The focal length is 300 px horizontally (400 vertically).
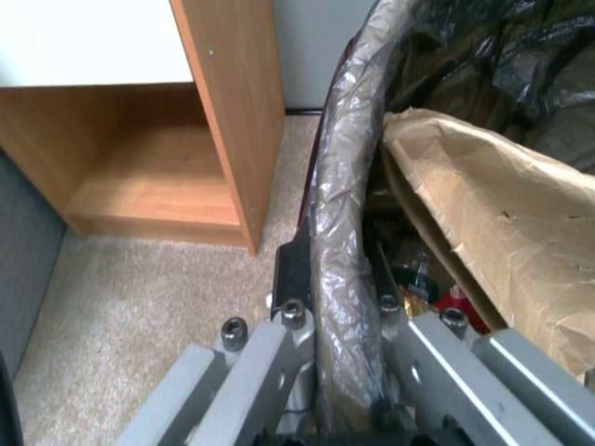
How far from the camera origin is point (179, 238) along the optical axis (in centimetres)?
61.5

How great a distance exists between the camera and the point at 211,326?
535 mm

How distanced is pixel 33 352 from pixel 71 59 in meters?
0.425

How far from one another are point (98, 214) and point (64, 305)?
0.469 feet

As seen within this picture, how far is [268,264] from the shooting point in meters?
0.580

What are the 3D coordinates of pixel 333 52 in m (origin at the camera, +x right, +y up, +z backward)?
(0.078, 0.271, -0.625)

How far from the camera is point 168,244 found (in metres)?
0.625

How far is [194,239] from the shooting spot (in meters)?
0.606

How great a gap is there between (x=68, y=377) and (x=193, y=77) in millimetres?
459

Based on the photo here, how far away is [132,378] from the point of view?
19.92 inches

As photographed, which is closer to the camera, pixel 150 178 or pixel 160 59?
pixel 160 59

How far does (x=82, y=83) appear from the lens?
1.142 feet

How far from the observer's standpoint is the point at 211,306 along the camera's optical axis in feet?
1.814

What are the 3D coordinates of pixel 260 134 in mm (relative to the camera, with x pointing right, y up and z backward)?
(-64, 127, -553)

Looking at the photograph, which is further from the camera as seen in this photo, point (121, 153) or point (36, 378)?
point (121, 153)

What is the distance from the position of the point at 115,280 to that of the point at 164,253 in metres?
0.099

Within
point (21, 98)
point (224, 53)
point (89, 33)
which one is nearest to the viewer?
point (89, 33)

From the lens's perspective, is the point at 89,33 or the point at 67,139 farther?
the point at 67,139

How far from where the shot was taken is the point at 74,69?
336mm

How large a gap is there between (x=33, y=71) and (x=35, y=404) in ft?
1.330

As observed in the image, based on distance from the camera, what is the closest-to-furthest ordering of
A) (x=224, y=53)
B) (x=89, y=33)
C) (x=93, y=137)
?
(x=89, y=33) → (x=224, y=53) → (x=93, y=137)

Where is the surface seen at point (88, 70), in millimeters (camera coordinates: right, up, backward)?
(-231, 131, -334)

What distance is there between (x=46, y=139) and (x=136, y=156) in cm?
15.3
